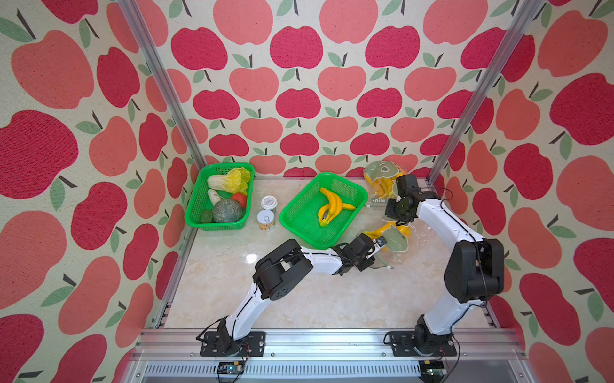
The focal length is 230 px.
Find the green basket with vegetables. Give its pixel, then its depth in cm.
(221, 196), 110.9 cm
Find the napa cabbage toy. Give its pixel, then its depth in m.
(236, 180), 1.086 m
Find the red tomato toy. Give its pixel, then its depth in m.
(239, 197), 1.066 m
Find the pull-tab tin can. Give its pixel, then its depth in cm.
(265, 218), 100.8 cm
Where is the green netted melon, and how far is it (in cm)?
(226, 210), 96.0 cm
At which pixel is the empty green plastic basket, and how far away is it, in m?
(301, 214), 1.077 m
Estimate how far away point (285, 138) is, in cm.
109.7
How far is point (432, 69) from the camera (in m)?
0.870
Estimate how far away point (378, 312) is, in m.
0.821
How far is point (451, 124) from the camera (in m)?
1.037
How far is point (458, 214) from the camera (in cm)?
105.2
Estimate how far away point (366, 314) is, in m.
0.816
